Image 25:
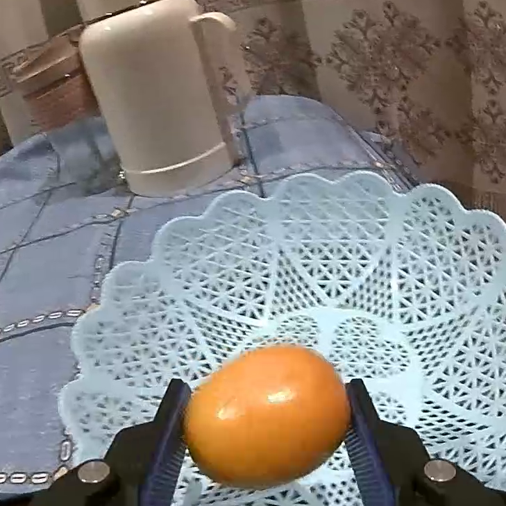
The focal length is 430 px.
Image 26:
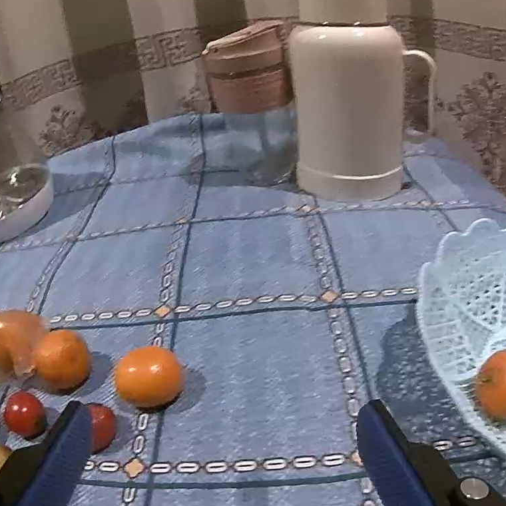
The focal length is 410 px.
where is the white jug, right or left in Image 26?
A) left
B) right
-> B
